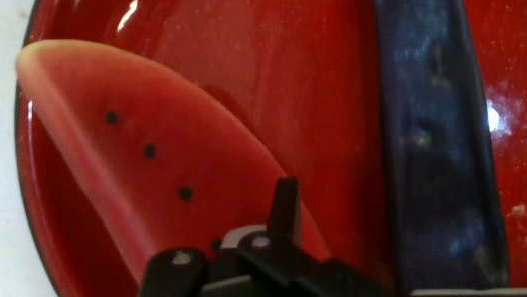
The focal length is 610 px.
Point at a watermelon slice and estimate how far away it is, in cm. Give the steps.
Pixel: (173, 173)
Edges: (101, 44), (217, 238)
Apparent size = sqrt((217 - 101)^2 + (238 - 44)^2) = 226 px
True size ≈ 7.1 cm
Depth = focal length * true size / apparent size = 610 * 7.1 / 226 = 19.2 cm
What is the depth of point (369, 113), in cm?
23.3
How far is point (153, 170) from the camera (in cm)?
17.9
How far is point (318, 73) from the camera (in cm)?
23.7
